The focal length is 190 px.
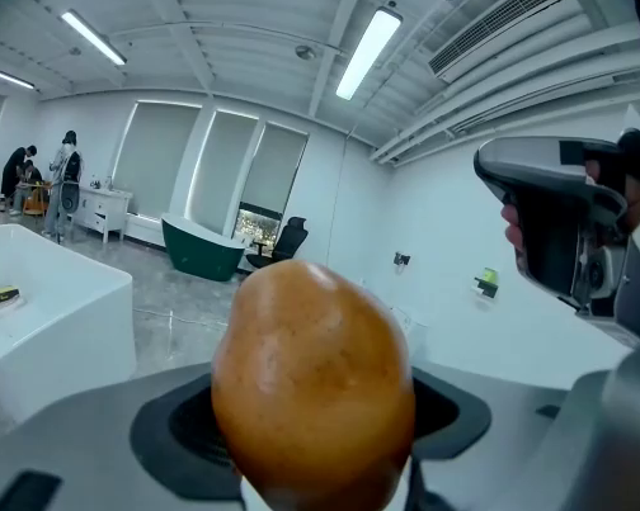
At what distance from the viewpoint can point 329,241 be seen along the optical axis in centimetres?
313.8

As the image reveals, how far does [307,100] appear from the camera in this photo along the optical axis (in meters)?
2.427

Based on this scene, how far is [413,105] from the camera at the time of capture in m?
1.883

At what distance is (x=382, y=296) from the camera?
2.402m

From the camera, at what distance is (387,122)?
7.889 feet

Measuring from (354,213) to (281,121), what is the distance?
1.930 meters

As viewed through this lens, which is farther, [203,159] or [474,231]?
[203,159]

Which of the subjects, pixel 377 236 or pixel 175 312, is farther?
pixel 377 236

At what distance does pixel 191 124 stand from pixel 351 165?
2.719 m

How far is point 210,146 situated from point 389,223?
3.061 m

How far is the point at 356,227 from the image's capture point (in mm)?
3172

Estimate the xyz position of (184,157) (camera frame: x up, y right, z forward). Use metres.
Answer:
(1.582, -2.122, 2.506)

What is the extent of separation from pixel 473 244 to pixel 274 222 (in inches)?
105.38

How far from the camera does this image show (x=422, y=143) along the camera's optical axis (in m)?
2.385

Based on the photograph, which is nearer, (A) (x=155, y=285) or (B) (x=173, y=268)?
(A) (x=155, y=285)

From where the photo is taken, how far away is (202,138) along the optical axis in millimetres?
2517

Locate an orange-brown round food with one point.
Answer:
(310, 392)

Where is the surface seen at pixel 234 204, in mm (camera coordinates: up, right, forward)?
(807, -1333, 2818)
